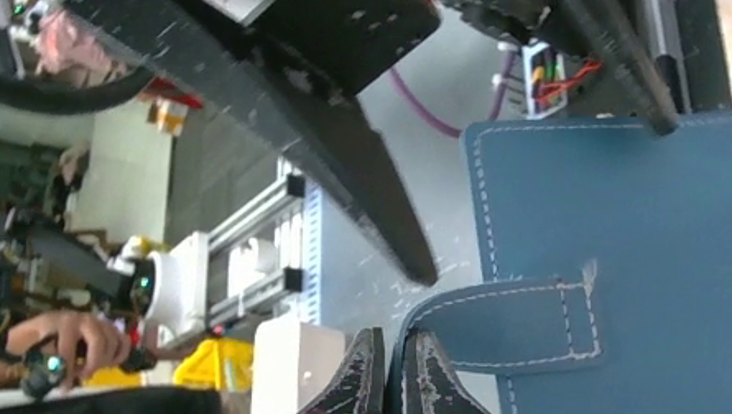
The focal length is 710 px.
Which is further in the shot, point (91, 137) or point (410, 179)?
point (91, 137)

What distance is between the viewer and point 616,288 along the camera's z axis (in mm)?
164

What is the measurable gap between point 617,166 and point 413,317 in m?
0.069

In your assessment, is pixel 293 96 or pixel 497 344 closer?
pixel 497 344

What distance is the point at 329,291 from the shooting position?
0.789 meters

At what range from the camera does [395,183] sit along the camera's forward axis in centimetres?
22.0

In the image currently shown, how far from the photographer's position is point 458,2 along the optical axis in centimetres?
44.4

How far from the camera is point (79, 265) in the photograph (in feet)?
3.350

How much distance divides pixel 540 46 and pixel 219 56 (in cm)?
43.7

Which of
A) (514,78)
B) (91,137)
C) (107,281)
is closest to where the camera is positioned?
(514,78)

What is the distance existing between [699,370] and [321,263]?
0.668 metres

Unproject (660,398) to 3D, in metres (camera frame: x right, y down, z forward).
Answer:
(0.068, 0.044, 0.158)

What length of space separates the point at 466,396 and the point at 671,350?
0.273 feet

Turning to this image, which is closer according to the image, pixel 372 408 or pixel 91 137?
pixel 372 408

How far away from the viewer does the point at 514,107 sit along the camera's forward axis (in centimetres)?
58.6

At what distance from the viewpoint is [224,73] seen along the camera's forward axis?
191 millimetres

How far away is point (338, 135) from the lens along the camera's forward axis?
20.7cm

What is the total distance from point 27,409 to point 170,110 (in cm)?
353.7

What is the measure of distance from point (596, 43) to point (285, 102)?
0.081 metres

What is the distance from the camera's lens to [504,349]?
153 millimetres

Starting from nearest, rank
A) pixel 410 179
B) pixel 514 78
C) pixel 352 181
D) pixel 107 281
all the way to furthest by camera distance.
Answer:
pixel 352 181 < pixel 514 78 < pixel 410 179 < pixel 107 281

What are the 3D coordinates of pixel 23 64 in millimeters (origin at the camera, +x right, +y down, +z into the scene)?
(-294, -122, 642)

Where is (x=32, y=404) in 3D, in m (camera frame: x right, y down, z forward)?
(-0.488, 0.291, 1.062)
